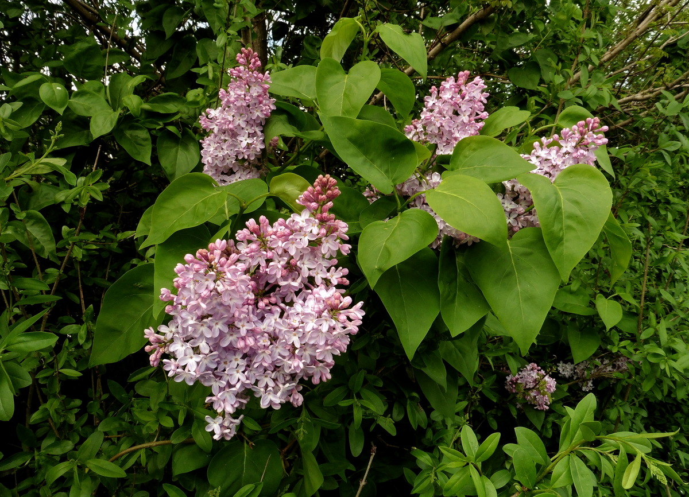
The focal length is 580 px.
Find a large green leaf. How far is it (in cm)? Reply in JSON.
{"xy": [516, 283], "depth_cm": 45.0}
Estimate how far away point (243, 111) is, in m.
0.55
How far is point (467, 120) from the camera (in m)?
0.54
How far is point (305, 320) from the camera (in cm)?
39.6
